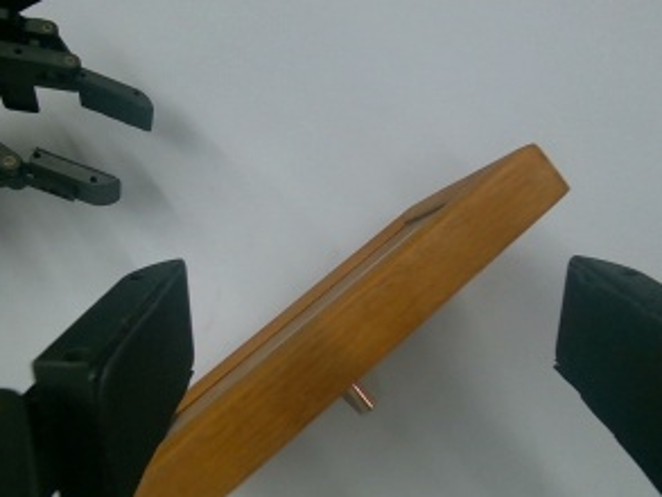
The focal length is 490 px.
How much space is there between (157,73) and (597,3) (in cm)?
30.8

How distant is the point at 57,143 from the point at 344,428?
0.262 m

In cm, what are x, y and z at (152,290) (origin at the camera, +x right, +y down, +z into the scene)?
(-3.0, 0.7, 8.3)

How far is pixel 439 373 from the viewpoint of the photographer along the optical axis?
0.784ft

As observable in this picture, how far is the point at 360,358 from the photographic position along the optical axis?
0.446ft

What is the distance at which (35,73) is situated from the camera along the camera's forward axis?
0.254 m

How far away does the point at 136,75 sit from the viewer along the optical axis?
34.5 centimetres

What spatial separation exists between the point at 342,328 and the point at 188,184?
0.199m

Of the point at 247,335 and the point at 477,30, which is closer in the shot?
the point at 247,335

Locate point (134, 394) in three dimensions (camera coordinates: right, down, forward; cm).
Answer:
(-2.9, 2.2, 7.2)

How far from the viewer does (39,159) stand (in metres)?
0.229

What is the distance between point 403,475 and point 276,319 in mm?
96

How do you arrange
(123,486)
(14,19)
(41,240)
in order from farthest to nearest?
1. (41,240)
2. (14,19)
3. (123,486)

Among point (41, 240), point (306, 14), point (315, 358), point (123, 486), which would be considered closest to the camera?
point (123, 486)

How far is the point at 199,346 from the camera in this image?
25.8cm

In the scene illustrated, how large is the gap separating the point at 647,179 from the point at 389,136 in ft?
0.482

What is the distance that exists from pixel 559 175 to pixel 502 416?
0.127 m

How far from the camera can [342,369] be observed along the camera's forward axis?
13.5cm

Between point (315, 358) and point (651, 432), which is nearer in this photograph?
point (651, 432)

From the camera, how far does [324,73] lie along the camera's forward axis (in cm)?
33.0

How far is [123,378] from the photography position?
0.069 metres

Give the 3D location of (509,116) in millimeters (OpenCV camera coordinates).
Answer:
(109, -81, 300)
